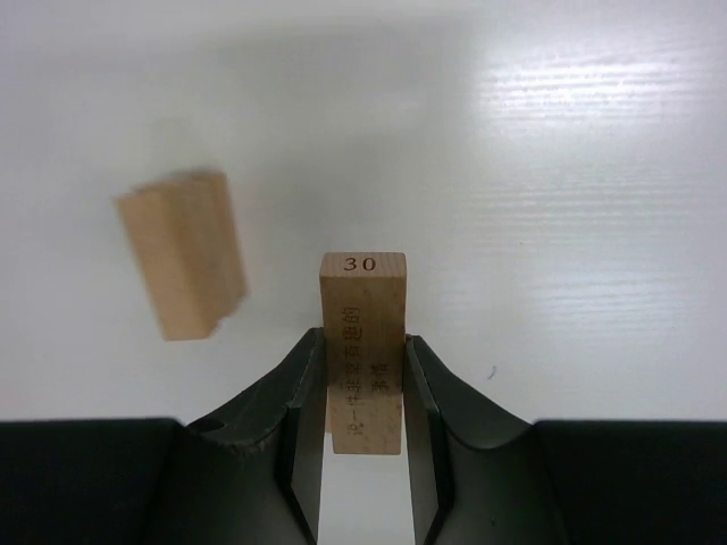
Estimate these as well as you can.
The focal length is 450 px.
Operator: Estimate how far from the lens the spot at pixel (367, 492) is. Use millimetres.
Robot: Estimated at 326mm.
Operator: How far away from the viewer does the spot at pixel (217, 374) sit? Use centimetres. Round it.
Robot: The spot at pixel (217, 374) sits about 30cm away.
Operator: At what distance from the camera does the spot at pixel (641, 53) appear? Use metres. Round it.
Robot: The spot at pixel (641, 53) sits about 0.20m away.
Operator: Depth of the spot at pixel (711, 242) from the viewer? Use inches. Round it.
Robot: The spot at pixel (711, 242) sits about 9in away.
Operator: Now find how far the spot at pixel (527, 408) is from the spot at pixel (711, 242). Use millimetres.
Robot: Roughly 136mm in a straight line.
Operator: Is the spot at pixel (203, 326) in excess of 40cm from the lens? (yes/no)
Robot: No.
